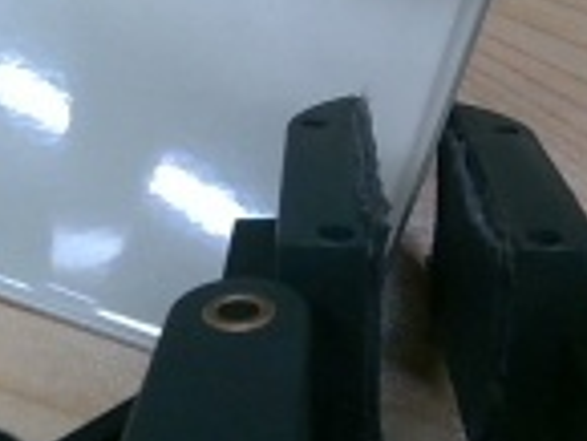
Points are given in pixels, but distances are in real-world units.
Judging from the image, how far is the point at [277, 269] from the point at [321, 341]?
about 0.3 in

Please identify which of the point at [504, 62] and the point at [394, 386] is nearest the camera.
the point at [394, 386]

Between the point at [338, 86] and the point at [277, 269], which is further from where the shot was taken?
the point at [338, 86]

